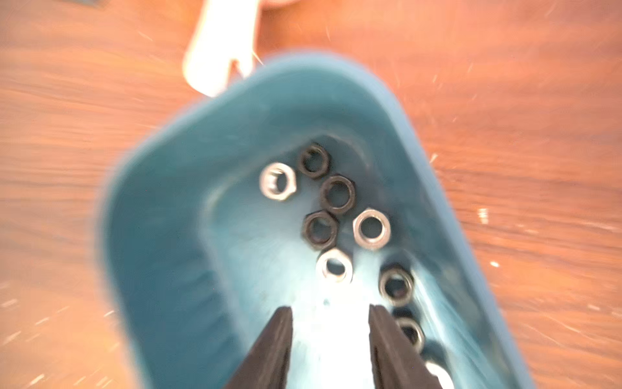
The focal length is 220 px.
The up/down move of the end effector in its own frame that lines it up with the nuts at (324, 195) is 0.021 meters up.
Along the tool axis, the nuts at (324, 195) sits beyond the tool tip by 0.074 meters.
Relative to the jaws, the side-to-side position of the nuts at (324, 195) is 0.003 meters left.
